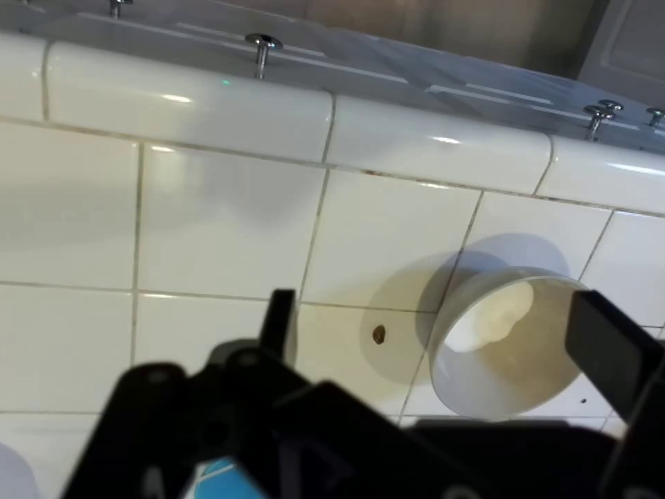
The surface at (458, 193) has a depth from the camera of 0.347 metres.
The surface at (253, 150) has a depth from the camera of 0.306 metres.
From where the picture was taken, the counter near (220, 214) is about 0.323 metres away.
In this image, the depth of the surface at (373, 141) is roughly 0.318 metres.
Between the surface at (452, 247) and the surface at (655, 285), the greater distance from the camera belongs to the surface at (655, 285).
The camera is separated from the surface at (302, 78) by 0.330 metres.
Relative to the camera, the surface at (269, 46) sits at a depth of 0.373 metres.
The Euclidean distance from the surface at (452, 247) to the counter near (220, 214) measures 0.166 metres.
